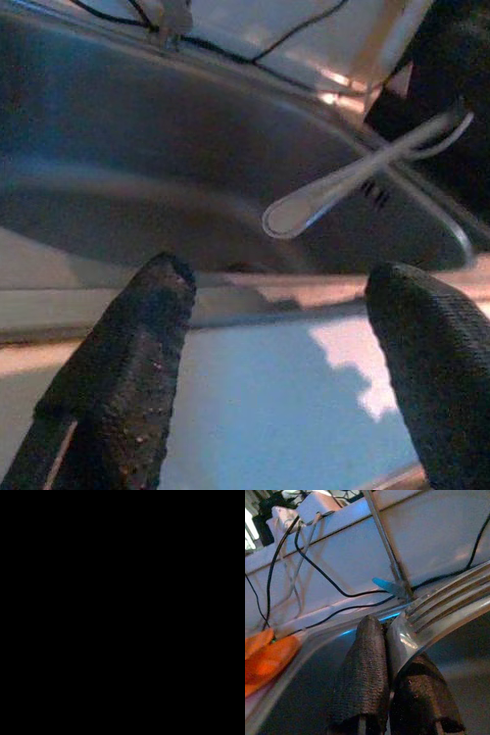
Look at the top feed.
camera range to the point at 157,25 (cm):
46.8
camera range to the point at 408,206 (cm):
46.1
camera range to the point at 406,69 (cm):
55.5
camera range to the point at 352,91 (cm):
65.6
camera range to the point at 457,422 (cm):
6.4
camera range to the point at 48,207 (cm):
43.8
